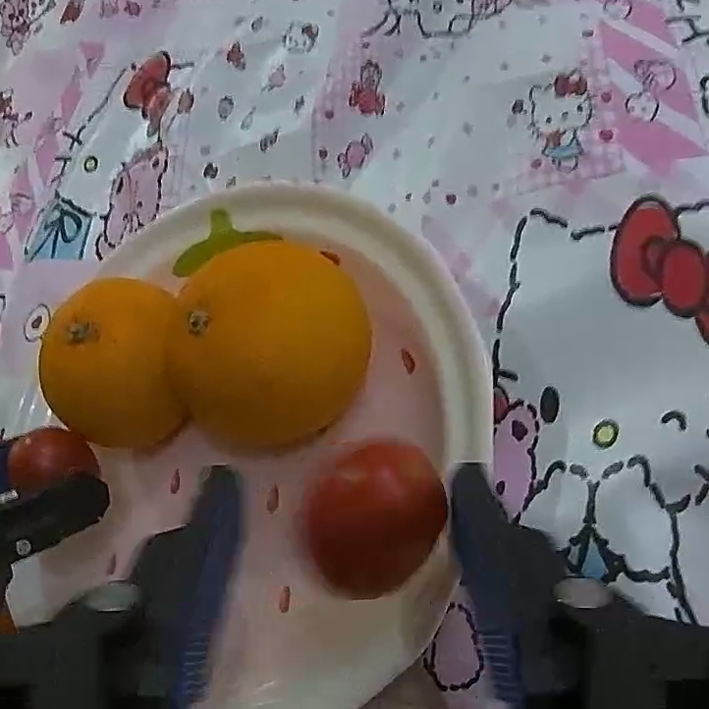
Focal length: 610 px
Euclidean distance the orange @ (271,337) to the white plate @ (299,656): 0.093 metres
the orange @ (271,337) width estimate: 0.061 metres
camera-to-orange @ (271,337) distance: 0.161 metres
